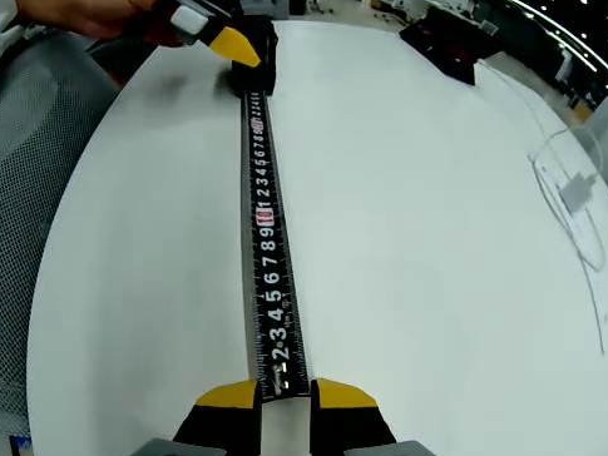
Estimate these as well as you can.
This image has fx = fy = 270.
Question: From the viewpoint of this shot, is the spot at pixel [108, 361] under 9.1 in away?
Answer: Yes.

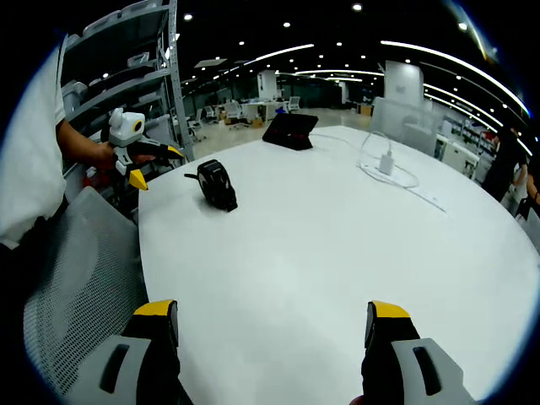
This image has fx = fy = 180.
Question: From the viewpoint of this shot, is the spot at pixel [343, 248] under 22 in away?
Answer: Yes.

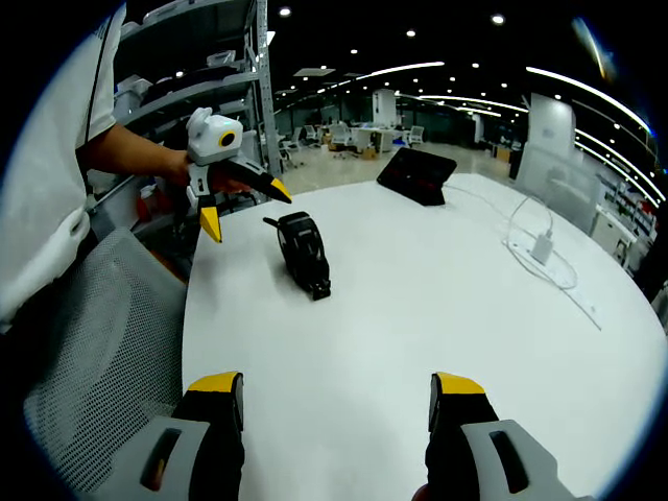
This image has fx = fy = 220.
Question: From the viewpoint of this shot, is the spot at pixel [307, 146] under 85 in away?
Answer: No.

